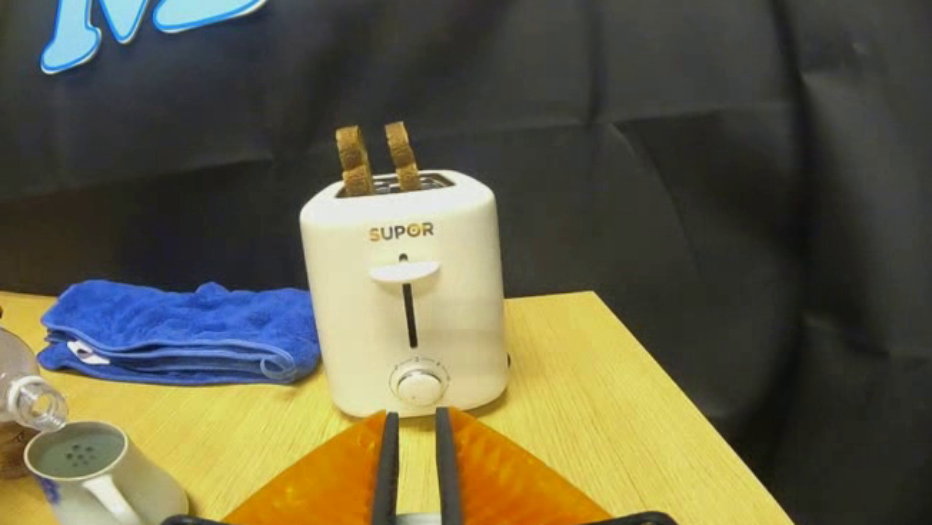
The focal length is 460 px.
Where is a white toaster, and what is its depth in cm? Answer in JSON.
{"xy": [405, 265], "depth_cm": 25.0}
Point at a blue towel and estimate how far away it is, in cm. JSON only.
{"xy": [132, 334], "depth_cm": 36.8}
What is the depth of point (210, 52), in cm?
44.5
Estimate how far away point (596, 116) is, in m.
0.456
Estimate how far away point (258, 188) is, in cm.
48.1
